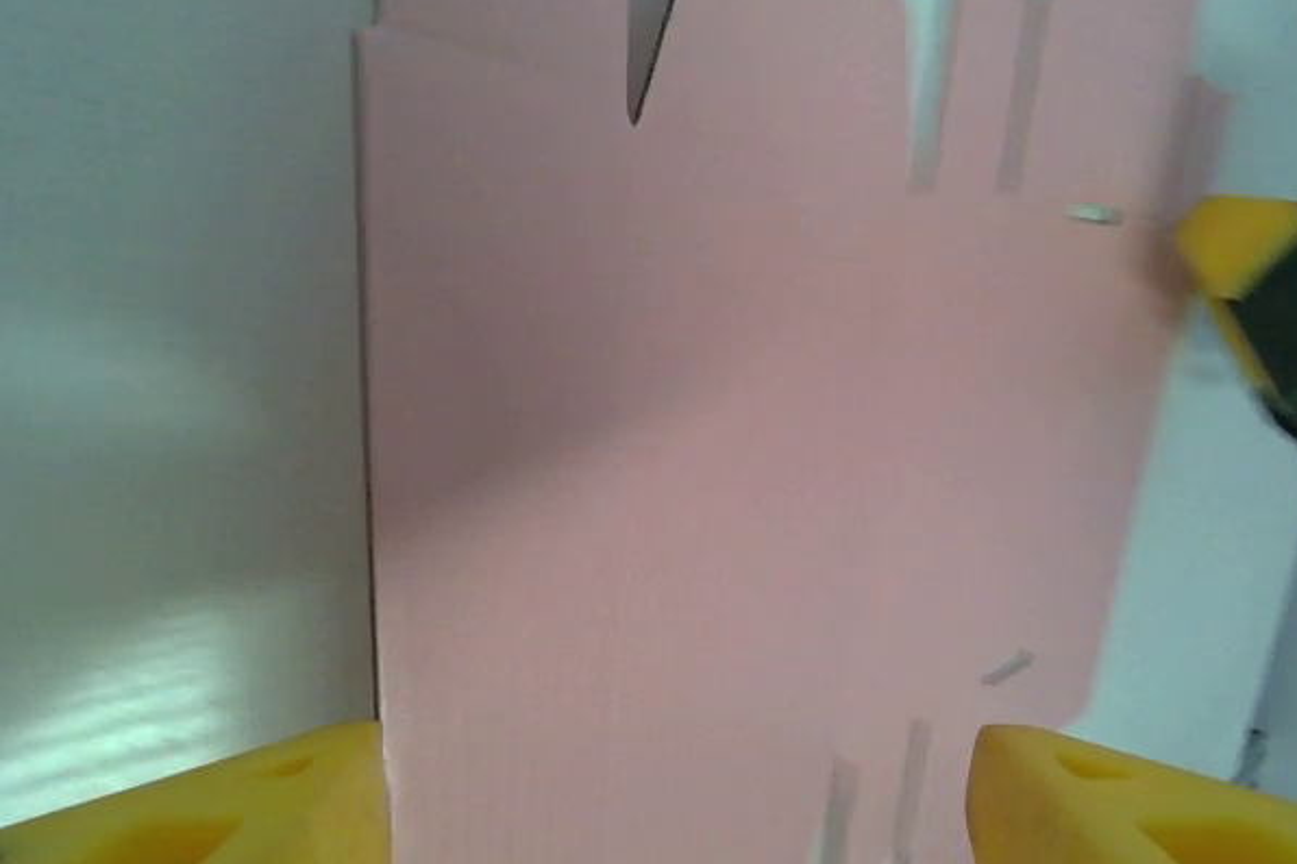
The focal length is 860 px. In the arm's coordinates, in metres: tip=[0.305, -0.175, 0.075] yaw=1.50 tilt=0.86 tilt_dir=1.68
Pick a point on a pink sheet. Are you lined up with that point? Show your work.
Pink sheet: at (740, 468)
Where the gripper would land, going straight down: (424, 596)
Error right in the image ≈ 0.070 m
Error up in the image ≈ 0.003 m
Image right, in the arm's axes = (cos(yaw), sin(yaw)) = (cos(1.50), sin(1.50)) = (0.071, 0.997)
Image up, in the arm's axes = (-sin(yaw), cos(yaw)) = (-0.997, 0.071)
Move = error right × image right + error up × image up = 0.070 × (0.071, 0.997) + 0.003 × (-0.997, 0.071) = (0.002, 0.070) m
Target = tip + move = (0.305, -0.175) + (0.002, 0.070) = (0.307, -0.105) m
Length of the move = √(0.002² + 0.070²) = 0.070 m
Lined up (within 0.02 m)? 0.070 ≥ 0.02, so no
